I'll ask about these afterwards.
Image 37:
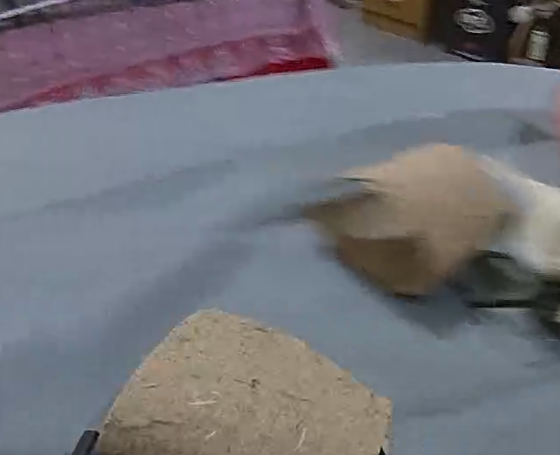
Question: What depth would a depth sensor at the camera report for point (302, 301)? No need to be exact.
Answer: 191 mm

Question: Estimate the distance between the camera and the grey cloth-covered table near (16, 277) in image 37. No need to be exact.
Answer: 191 mm

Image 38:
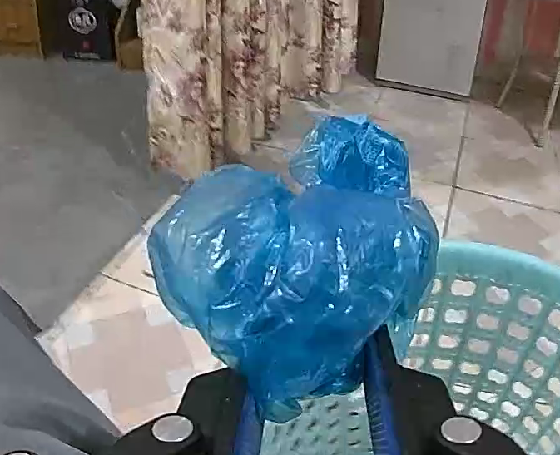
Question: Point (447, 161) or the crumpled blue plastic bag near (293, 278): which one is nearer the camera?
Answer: the crumpled blue plastic bag near (293, 278)

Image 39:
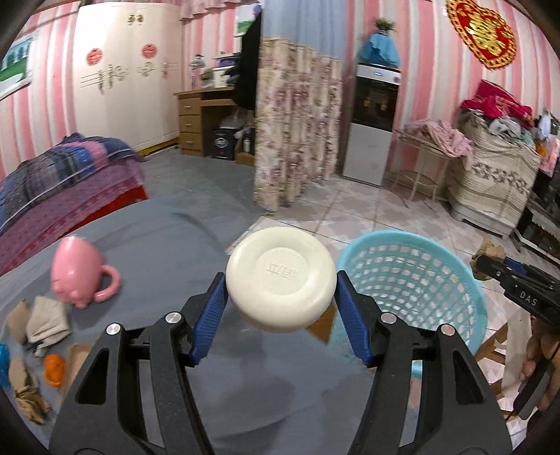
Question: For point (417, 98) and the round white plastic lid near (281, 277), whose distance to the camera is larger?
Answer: point (417, 98)

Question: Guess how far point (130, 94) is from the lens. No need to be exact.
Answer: 1747 mm

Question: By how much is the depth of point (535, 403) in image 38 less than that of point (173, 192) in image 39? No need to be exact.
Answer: 1162 mm

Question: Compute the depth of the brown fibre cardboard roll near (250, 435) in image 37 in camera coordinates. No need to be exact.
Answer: 98 mm

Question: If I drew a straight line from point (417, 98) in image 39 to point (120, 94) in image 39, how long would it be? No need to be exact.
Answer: 3077 mm

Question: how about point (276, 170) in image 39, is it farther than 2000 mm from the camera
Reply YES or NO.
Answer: NO

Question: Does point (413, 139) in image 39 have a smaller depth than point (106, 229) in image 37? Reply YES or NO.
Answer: NO

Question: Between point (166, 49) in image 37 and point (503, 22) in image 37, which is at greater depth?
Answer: point (503, 22) in image 37

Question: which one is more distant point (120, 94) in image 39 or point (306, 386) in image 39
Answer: point (120, 94) in image 39

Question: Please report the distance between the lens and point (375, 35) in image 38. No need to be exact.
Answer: 1770 mm

